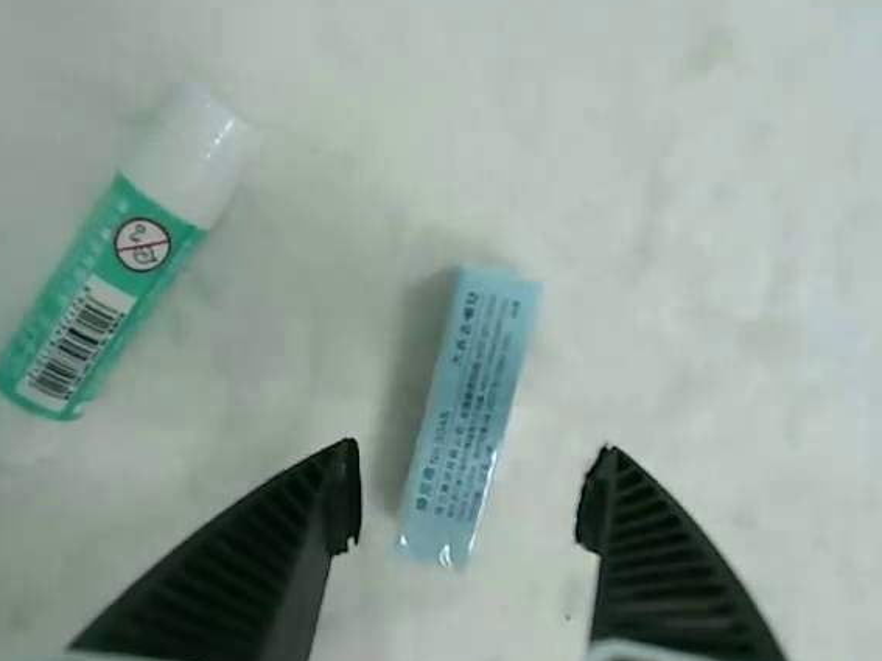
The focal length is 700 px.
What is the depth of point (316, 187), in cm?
14.2
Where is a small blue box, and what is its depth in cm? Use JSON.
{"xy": [470, 411], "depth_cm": 13.5}
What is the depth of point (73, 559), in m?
0.158
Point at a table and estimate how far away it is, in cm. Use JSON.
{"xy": [665, 170], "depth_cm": 13.9}
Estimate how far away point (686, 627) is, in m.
0.086
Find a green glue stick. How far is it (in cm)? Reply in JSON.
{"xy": [106, 263], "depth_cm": 12.6}
